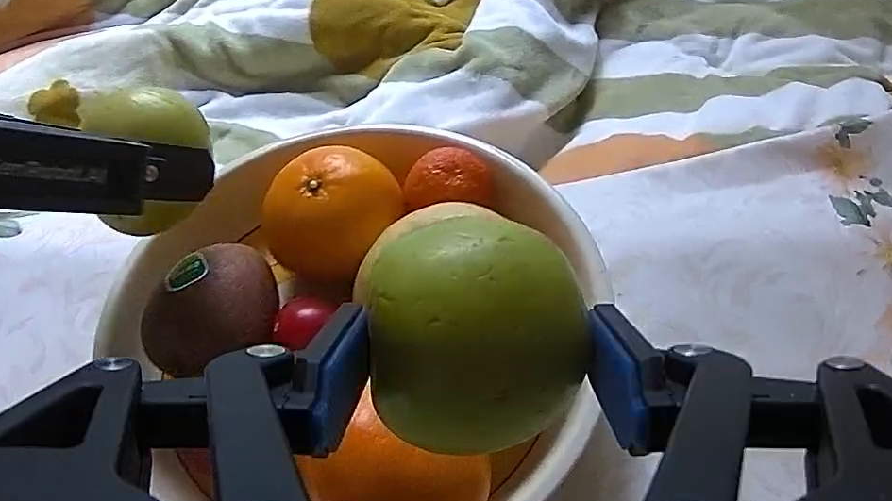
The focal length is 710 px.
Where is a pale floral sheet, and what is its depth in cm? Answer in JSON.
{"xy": [885, 238], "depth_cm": 28.0}
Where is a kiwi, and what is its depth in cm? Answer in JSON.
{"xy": [214, 306], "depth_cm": 23.8}
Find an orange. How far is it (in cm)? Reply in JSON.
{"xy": [329, 204], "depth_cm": 26.0}
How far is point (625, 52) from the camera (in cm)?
68.8
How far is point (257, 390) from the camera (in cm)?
8.6
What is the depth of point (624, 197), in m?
0.326
